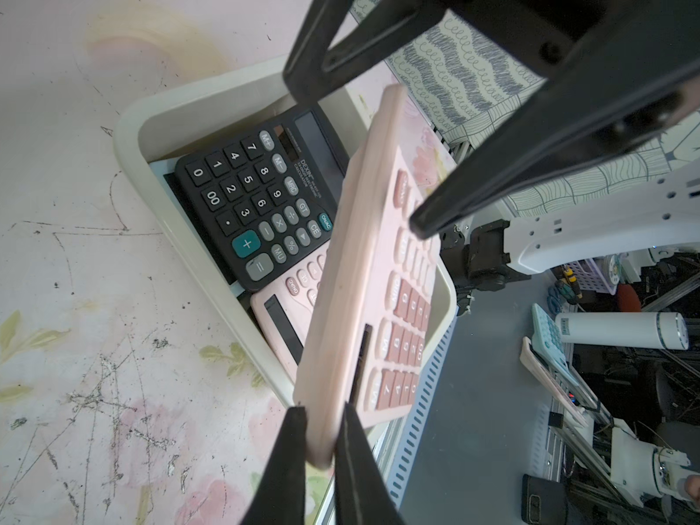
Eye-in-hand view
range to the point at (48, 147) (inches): 9.4
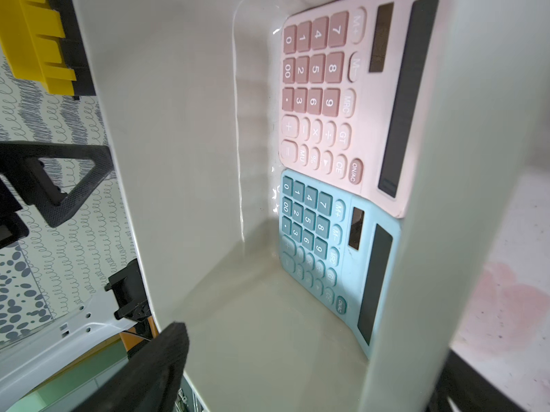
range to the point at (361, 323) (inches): 8.1
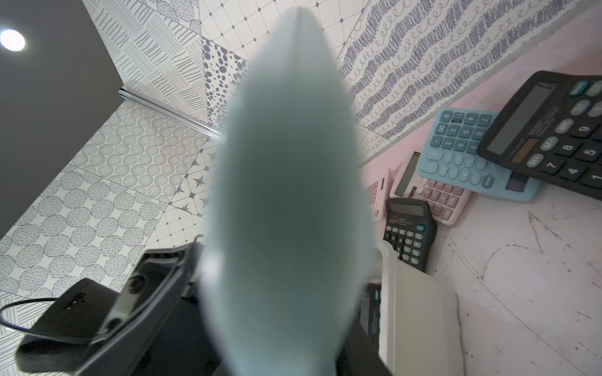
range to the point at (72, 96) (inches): 26.9
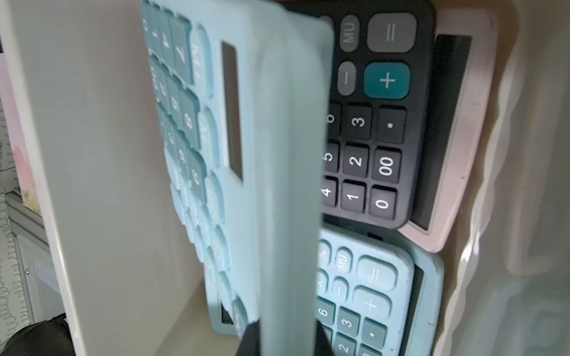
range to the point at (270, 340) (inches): 2.8
